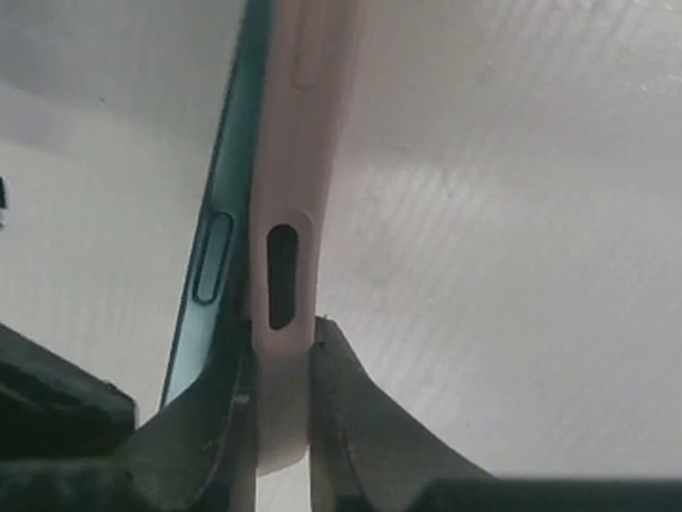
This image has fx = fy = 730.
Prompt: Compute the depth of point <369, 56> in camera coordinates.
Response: 167 millimeters.

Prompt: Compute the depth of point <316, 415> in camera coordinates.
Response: 100 millimeters.

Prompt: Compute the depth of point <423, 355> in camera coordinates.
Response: 207 millimeters.

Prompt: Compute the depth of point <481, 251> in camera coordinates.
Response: 189 millimeters.

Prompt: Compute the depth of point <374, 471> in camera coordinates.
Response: 75 millimeters.

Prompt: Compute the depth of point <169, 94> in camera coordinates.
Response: 176 millimeters.

